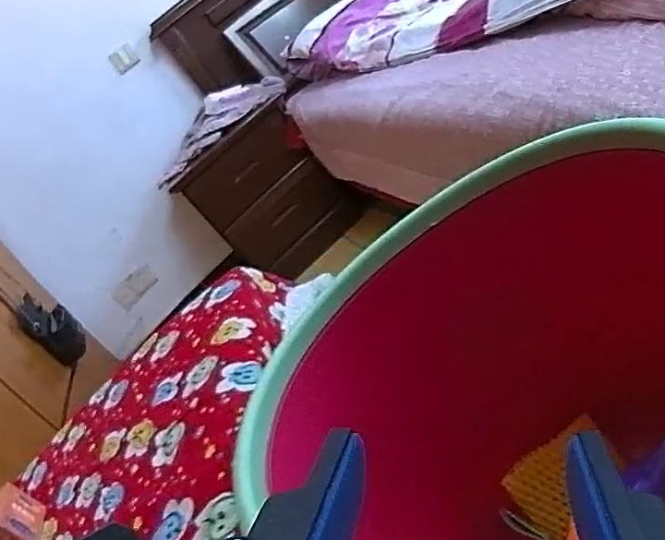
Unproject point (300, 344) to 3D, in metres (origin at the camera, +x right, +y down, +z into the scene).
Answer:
(-0.017, 0.038, 0.294)

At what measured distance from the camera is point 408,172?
3.972ft

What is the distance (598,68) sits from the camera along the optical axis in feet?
2.038

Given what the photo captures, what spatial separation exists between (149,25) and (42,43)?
0.412 metres

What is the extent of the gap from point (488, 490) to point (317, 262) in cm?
154.4

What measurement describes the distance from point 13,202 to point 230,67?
937 mm

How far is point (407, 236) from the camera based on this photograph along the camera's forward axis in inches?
12.33

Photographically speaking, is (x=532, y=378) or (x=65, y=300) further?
(x=65, y=300)

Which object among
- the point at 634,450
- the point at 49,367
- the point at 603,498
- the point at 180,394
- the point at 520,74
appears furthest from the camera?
the point at 49,367

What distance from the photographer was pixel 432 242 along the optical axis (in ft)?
1.026

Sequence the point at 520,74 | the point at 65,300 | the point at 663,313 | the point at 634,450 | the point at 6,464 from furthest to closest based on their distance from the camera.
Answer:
1. the point at 65,300
2. the point at 6,464
3. the point at 520,74
4. the point at 634,450
5. the point at 663,313

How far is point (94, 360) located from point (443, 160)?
147.3 centimetres

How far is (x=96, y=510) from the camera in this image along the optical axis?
37.2cm

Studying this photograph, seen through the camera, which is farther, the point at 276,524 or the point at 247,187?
the point at 247,187

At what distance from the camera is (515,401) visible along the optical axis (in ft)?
1.173

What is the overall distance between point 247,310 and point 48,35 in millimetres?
1870

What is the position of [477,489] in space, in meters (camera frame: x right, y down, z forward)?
(0.093, 0.148, 0.355)

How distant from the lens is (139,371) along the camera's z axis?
20.17 inches

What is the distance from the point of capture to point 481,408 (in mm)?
354

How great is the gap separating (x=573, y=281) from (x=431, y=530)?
17.0cm

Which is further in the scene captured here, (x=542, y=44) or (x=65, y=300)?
(x=65, y=300)

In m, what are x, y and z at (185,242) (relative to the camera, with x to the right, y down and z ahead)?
(-0.559, -0.105, 2.107)

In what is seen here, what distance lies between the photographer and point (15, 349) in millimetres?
1420
